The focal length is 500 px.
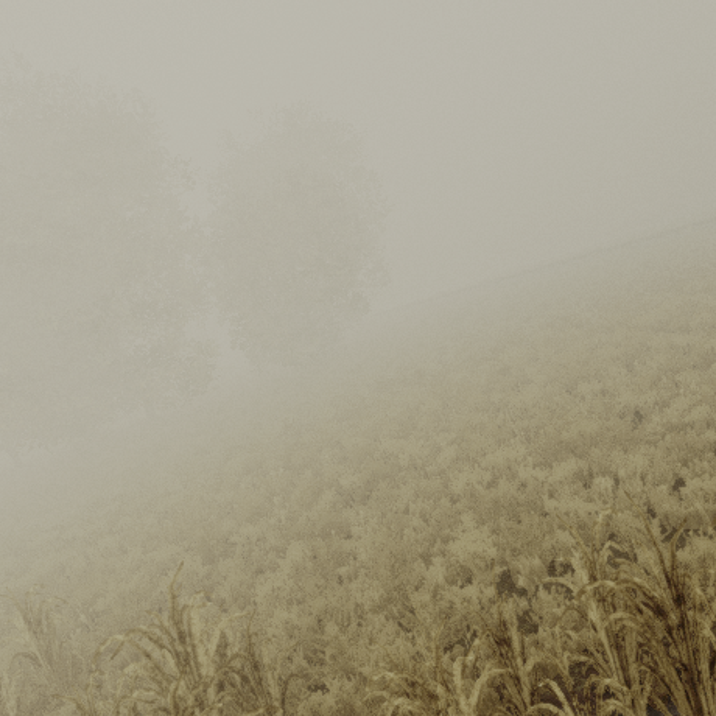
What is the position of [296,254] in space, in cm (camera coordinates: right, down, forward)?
(-345, -613, 2930)

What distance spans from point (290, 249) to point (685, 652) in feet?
83.6

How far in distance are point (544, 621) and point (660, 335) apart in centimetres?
978

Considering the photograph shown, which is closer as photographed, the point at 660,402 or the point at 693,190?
the point at 660,402

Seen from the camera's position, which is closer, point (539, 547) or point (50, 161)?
point (539, 547)

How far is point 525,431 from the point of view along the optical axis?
9.75 metres

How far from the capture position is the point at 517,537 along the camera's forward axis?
6170mm

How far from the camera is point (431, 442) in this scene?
1069 cm

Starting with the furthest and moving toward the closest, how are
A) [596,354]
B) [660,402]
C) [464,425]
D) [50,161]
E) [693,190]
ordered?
1. [693,190]
2. [50,161]
3. [596,354]
4. [464,425]
5. [660,402]

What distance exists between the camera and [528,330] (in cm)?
1813

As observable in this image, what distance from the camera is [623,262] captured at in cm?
2890

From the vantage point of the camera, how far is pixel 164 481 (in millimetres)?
14868

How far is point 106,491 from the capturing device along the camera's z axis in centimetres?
1653

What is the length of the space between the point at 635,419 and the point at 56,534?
13.7m

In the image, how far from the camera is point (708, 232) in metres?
27.7

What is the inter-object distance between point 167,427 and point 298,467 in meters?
15.3

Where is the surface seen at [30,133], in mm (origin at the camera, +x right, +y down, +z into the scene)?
(-15645, -10959, 25160)

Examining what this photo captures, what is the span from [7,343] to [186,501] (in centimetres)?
2106

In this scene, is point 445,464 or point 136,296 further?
point 136,296

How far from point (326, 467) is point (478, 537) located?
228 inches

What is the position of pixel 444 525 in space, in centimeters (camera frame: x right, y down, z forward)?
(130, 241, 737)

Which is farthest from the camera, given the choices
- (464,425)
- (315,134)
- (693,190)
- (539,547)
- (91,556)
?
(693,190)
